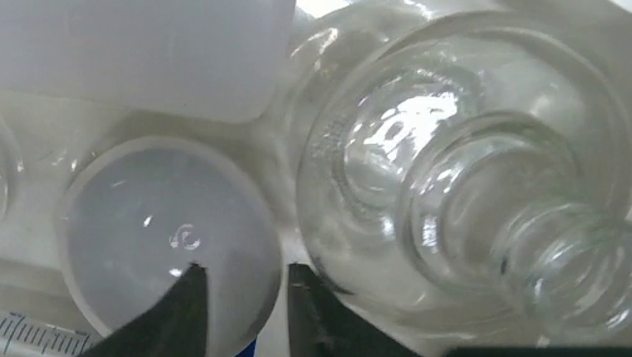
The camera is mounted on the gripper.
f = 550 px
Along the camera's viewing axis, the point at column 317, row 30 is 154 mm out.
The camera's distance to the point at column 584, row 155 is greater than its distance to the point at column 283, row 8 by 48 mm.
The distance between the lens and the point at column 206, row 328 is 129 mm.
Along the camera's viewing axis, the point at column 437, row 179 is 144 mm out.
